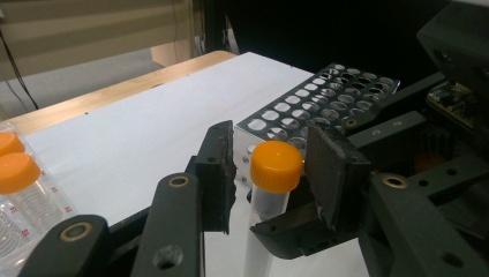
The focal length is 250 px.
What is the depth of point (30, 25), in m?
1.137
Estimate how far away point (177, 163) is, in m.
0.307
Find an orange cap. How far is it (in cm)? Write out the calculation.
Position in the image: (276, 170)
Endpoints: (250, 162), (301, 171)
Span in pixels = sqrt((301 - 250)**2 + (171 - 162)**2) = 52 px
True span ~ 2.0 cm
Depth = focal length * true span / span in pixels = 250 * 2.0 / 52 = 9.6 cm
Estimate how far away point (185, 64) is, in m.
0.601
